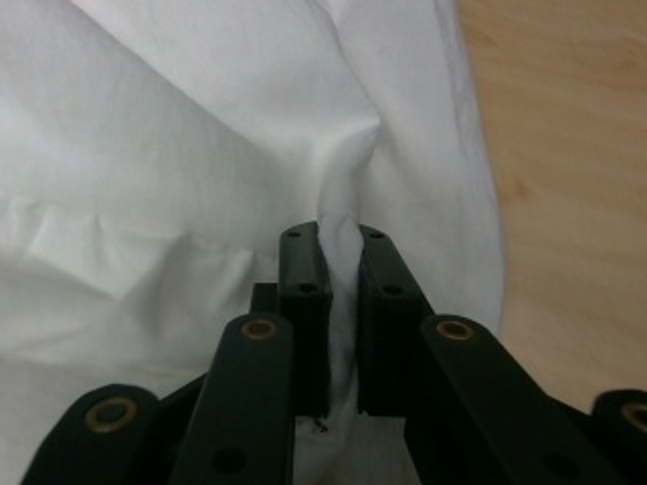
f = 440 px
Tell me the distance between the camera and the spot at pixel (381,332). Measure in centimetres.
7.5
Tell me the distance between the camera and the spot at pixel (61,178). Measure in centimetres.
11.3
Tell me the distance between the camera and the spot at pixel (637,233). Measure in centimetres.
12.6
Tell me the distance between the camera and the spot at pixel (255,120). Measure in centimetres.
12.6
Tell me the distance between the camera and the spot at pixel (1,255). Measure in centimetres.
9.9
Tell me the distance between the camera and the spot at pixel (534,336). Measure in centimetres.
11.2
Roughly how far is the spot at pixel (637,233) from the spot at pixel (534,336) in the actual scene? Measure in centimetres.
4.4
